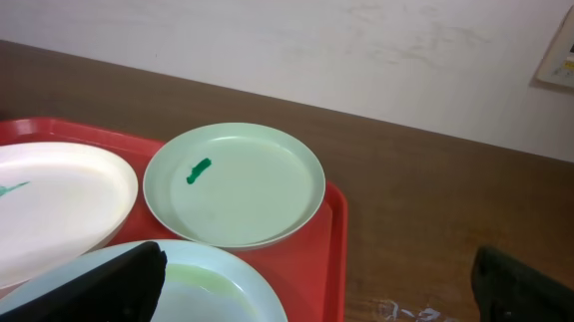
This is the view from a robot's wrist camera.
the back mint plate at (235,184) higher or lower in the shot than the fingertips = higher
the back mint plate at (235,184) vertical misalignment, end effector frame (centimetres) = down 12.4
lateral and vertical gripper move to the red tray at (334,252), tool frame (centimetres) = right 1.6, down 15.2
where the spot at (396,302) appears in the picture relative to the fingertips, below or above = below
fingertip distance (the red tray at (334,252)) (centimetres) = 22.4
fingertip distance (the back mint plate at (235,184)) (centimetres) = 28.3
